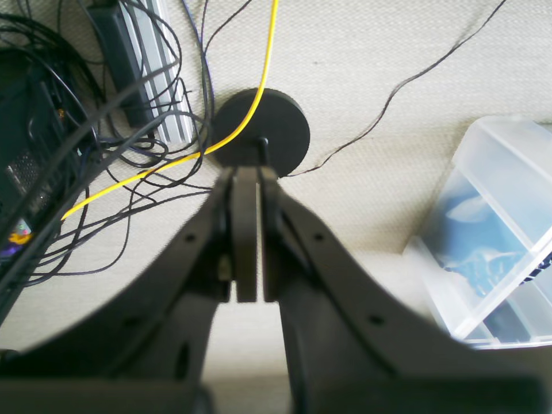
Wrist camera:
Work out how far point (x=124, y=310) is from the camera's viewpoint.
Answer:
Approximately 6 centimetres
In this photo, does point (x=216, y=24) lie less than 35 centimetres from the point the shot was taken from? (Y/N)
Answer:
N
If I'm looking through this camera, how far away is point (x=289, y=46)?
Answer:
Approximately 54 centimetres
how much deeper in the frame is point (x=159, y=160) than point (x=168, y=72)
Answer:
Approximately 12 centimetres
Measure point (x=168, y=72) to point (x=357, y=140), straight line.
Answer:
Approximately 40 centimetres
